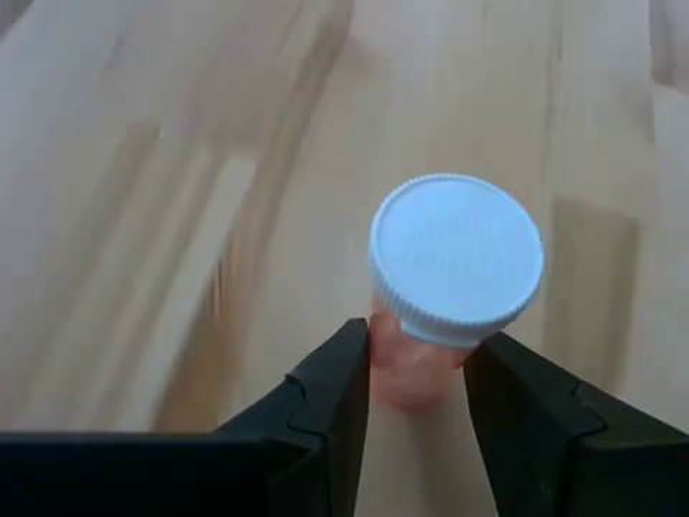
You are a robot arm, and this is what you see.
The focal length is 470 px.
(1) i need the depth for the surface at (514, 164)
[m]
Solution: Depth: 0.151 m.
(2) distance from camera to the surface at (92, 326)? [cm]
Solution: I'd say 11.7 cm.
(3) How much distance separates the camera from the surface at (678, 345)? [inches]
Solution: Its depth is about 5.1 in.
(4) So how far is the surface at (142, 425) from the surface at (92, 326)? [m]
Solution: Best guess: 0.028 m.
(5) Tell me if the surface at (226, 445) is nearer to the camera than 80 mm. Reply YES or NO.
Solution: YES
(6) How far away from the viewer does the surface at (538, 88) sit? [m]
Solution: Roughly 0.166 m from the viewpoint.
